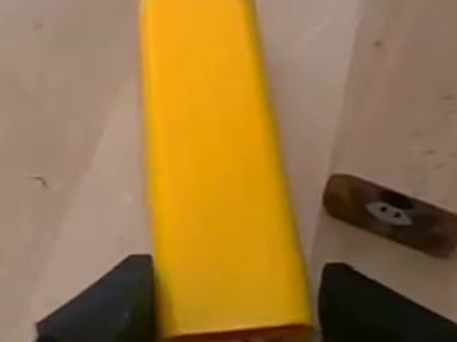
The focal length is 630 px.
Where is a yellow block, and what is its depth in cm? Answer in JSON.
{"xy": [232, 278], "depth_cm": 10.0}
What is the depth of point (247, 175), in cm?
10.8
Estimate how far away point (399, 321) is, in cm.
8.3
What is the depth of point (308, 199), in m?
0.122
